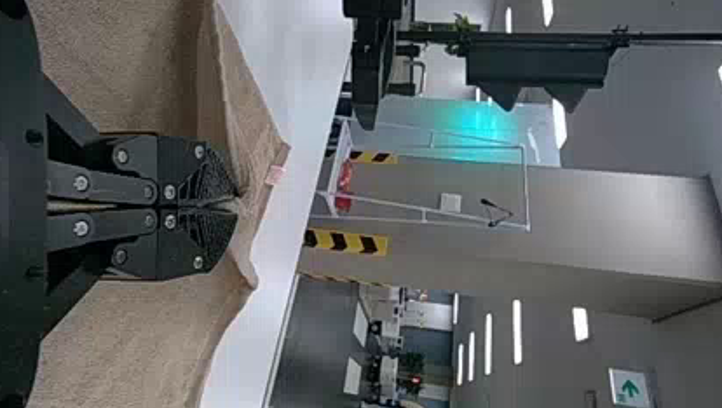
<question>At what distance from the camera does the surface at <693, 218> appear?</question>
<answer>The surface at <693, 218> has a depth from the camera of 214 centimeters.</answer>
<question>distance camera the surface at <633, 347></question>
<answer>The surface at <633, 347> has a depth from the camera of 286 centimeters.</answer>
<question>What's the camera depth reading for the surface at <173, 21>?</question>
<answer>Looking through the camera, the surface at <173, 21> is about 28 centimeters away.</answer>
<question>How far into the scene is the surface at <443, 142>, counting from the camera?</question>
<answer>From the look of it, the surface at <443, 142> is 264 centimeters from the camera.</answer>
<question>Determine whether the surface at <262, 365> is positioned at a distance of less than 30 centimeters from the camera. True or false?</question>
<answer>false</answer>
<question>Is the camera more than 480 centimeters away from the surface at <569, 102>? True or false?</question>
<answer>false</answer>
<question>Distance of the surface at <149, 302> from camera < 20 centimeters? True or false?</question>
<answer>false</answer>
